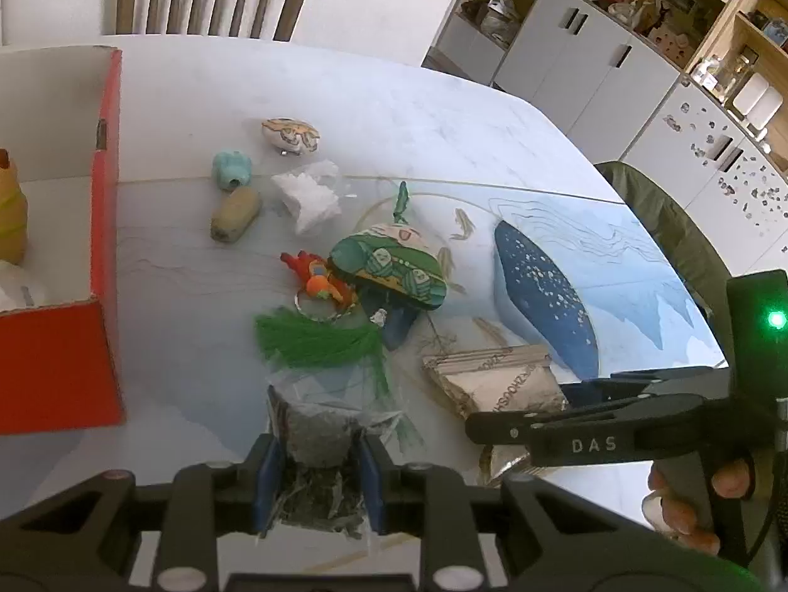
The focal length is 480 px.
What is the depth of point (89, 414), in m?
0.201
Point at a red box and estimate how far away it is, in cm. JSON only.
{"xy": [26, 370], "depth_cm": 15.7}
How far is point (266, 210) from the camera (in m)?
0.333
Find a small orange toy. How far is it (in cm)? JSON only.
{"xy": [319, 282], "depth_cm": 29.1}
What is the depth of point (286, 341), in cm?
27.1
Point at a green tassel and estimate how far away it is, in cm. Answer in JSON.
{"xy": [288, 336], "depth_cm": 27.3}
